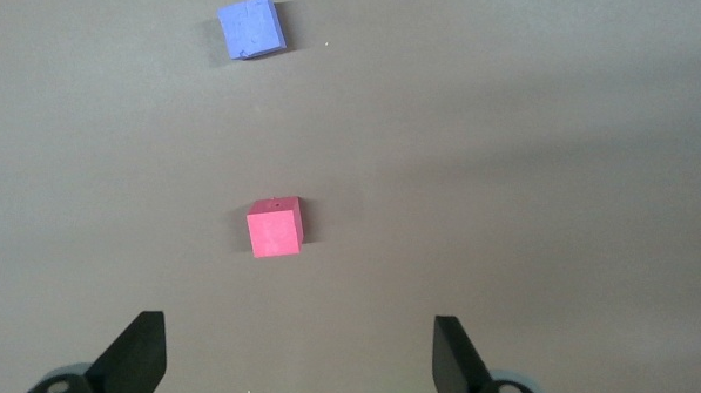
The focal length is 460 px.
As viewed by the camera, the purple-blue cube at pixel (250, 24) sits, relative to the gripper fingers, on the left.
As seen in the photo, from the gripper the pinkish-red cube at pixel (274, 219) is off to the left.
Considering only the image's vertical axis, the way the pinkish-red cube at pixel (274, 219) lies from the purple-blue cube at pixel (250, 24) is down.
